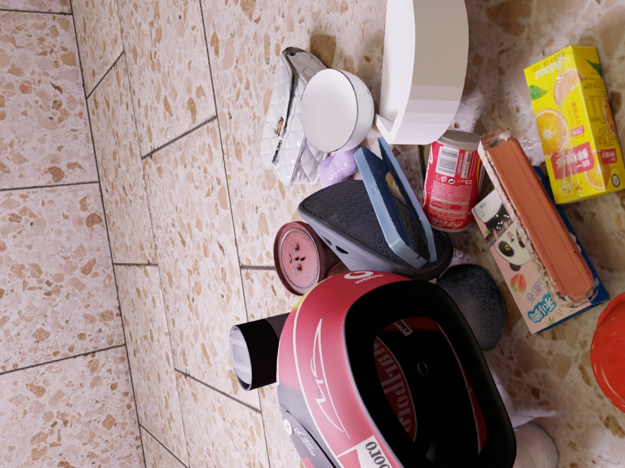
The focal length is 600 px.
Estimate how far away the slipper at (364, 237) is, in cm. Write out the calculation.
Opposite edges: (309, 195), (438, 277)
Physical size parallel to the image plane ≈ 20.5 cm
Apparent size = √((438 - 309)² + (277 - 195)²) = 153 px
Depth = focal length · physical size / apparent size = 600 · 20.5 / 153 = 80.4 cm
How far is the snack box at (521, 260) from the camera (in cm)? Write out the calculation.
Opposite edges: (493, 190), (560, 323)
Physical size parallel to the image plane ≈ 15.4 cm
Apparent size = √((560 - 493)² + (323 - 190)²) = 149 px
Depth = focal length · physical size / apparent size = 600 · 15.4 / 149 = 62.0 cm
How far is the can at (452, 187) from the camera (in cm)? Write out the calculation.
Opposite edges: (460, 130), (445, 231)
Physical size parallel to the image plane ≈ 11.6 cm
Apparent size = √((460 - 445)² + (231 - 130)²) = 102 px
Depth = focal length · physical size / apparent size = 600 · 11.6 / 102 = 68.2 cm
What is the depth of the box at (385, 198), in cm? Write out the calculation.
Opposite edges: (363, 147), (423, 266)
Physical size parallel to the image plane ≈ 16.4 cm
Apparent size = √((423 - 363)² + (266 - 147)²) = 133 px
Depth = focal length · physical size / apparent size = 600 · 16.4 / 133 = 74.0 cm
